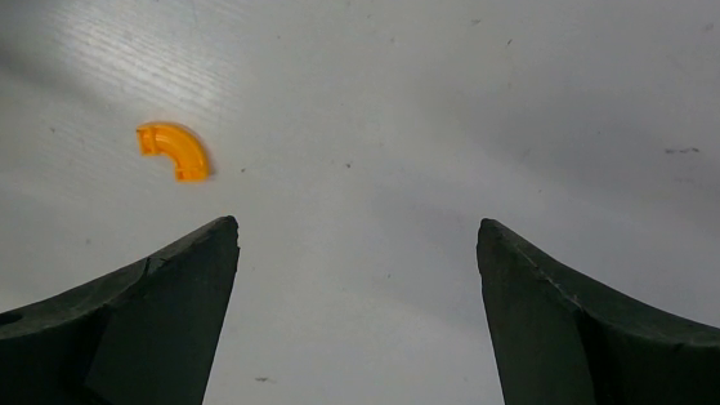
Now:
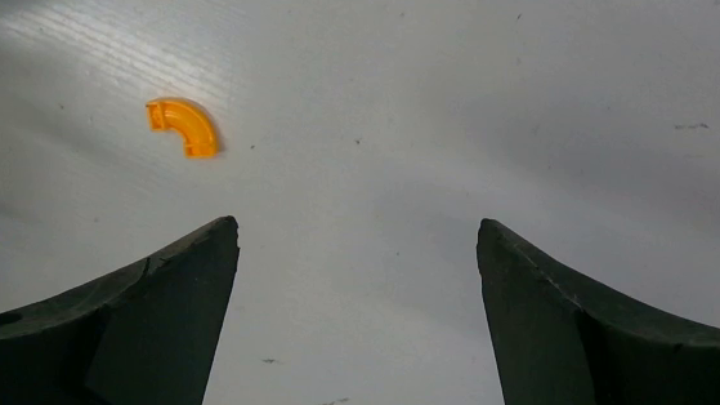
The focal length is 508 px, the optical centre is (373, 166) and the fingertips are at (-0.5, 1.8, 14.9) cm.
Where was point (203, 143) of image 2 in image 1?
[194, 167]
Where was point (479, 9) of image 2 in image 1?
[471, 34]
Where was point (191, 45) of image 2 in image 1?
[181, 70]
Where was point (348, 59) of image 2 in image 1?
[339, 84]
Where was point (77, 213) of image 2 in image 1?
[69, 235]
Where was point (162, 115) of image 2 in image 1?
[153, 139]
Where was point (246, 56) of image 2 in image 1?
[236, 80]
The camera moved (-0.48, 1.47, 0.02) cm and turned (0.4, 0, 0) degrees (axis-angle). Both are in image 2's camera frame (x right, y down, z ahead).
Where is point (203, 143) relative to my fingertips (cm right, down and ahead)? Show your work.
In image 1: (194, 167)
Lens distortion: small
With the camera's turn undone = (194, 167) rotated by (-0.4, 0, 0) degrees = (194, 171)
Shift in y = 171 - 143 = 28 px
Pixels from centre = 171 - 166 = 5 px
Depth = (focal length × move down - pixels from centre × move ahead) / shift = (508 × 1.47 - 5 × 0.02) / 28 = (746.76 - 0.1) / 28 = 746.66 / 28 = 26.7 cm
Right of the camera = (x - centre x) × depth / focal length = (203 - 373) × 26.7 / 508 = -8.9 cm
Down from the camera = (y - centre y) × depth / focal length = (143 - 166) × 26.7 / 508 = -1.2 cm
Offset = (right, down, depth) - fingertips = (-8.9, -1.2, 26.7) - (-0.5, 1.8, 14.9) = (-8.4, -3.0, 11.8) cm
Would closing now pinch that exact spot? no
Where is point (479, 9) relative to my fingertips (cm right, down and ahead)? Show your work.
In image 1: (471, 34)
Lens distortion: small
With the camera's turn undone = (471, 34) rotated by (-0.4, 0, 0) degrees = (471, 38)
Shift in y = 38 - 9 = 29 px
Pixels from centre = 38 - 166 = -128 px
Depth = (focal length × move down - pixels from centre × move ahead) / shift = (508 × 1.47 - (-128) × 0.02) / 29 = (746.76 - (-2.56)) / 29 = 749.32 / 29 = 25.8 cm
Right of the camera = (x - centre x) × depth / focal length = (479 - 373) × 25.8 / 508 = 5.4 cm
Down from the camera = (y - centre y) × depth / focal length = (9 - 166) × 25.8 / 508 = -8.0 cm
Offset = (right, down, depth) - fingertips = (5.4, -8.0, 25.8) - (-0.5, 1.8, 14.9) = (5.9, -9.8, 10.9) cm
Would closing now pinch that exact spot? no
